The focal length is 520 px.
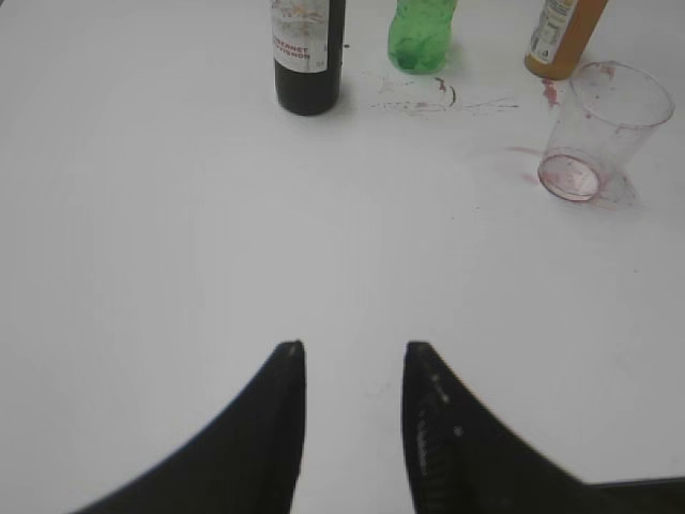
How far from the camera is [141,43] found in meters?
0.562

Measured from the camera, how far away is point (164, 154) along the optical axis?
459 mm

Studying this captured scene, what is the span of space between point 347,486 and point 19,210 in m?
0.320

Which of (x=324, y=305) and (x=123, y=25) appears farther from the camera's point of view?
(x=123, y=25)

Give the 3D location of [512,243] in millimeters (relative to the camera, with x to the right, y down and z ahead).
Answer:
(133, 1, 421)

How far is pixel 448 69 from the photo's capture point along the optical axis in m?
0.572

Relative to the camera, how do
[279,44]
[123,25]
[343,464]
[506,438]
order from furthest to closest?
[123,25], [279,44], [343,464], [506,438]

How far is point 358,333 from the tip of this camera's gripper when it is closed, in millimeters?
244

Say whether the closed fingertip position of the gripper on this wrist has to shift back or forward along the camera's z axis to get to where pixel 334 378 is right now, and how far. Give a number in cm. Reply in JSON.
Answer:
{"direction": "forward", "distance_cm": 22.0}

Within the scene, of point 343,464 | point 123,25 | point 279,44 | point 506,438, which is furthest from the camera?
point 123,25

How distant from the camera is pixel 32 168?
1.436ft

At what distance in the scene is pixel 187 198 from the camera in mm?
429

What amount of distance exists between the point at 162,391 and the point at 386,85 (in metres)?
0.370

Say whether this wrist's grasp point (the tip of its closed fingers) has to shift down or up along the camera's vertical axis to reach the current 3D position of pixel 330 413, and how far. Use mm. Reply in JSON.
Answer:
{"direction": "down", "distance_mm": 74}

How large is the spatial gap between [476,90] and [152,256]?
14.30 inches

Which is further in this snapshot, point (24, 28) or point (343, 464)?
point (24, 28)

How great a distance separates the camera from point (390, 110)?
51.9cm

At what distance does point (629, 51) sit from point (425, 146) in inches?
12.35

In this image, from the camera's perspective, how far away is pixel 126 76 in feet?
1.719

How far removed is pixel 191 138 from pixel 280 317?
0.670 ft

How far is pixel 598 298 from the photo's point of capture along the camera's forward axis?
1.291 feet

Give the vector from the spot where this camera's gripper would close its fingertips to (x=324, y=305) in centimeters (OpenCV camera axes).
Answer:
(-1.7, 1.3, 25.4)

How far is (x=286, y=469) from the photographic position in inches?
3.70

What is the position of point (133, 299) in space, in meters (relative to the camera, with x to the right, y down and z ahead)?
(-0.148, 0.040, 0.367)

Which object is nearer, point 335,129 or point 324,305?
point 324,305

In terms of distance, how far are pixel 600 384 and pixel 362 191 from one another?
229mm

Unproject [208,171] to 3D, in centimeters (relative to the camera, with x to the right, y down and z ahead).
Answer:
(-11.7, -6.0, 44.9)
